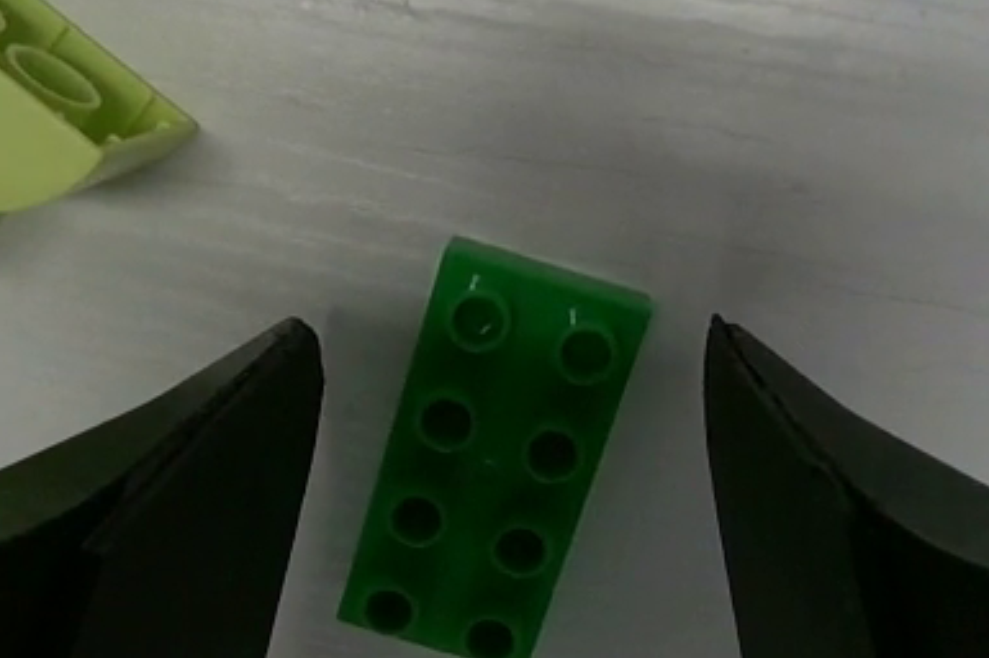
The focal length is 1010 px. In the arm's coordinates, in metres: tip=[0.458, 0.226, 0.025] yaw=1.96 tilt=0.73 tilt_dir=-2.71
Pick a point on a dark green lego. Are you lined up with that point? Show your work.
Dark green lego: at (527, 348)
Spot straight below the gripper: (510, 348)
Offset right in the image: about 0.003 m
Offset up in the image: about 0.001 m
Image right, in the arm's axes = (cos(yaw), sin(yaw)) = (cos(1.96), sin(1.96)) = (-0.379, 0.925)
Image up, in the arm's axes = (-sin(yaw), cos(yaw)) = (-0.925, -0.379)
Move = offset right * image right + offset up * image up = 0.003 * (-0.379, 0.925) + 0.001 * (-0.925, -0.379) = (-0.002, 0.002) m
New position = tip + move = (0.458, 0.226) + (-0.002, 0.002) = (0.456, 0.228) m
Distance to move = sqrt((-0.002)^2 + 0.002^2) = 0.003 m
Lined up (within 0.02 m)? 0.003 < 0.02, so yes
